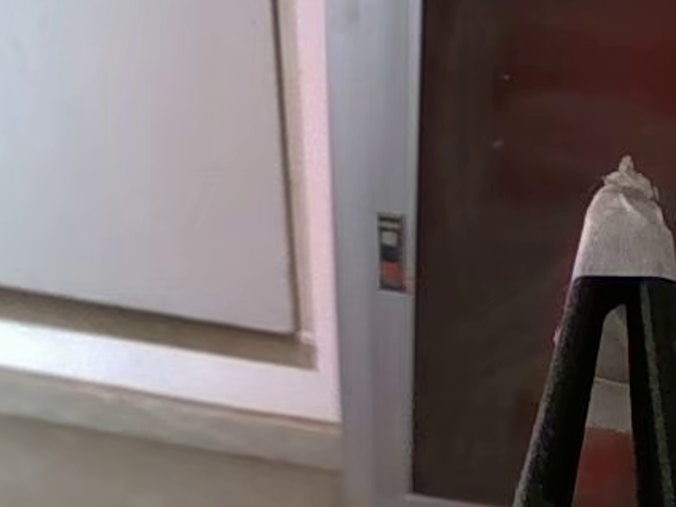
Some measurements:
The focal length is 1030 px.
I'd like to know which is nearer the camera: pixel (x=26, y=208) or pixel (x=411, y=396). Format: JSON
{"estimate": "pixel (x=411, y=396)"}

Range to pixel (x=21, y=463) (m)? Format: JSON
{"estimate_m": 1.49}

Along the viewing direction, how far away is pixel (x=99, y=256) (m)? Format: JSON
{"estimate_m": 1.35}

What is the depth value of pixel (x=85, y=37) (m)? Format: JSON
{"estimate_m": 1.14}

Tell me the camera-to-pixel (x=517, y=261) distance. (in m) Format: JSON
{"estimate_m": 0.89}

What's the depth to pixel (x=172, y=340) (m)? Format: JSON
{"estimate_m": 1.39}

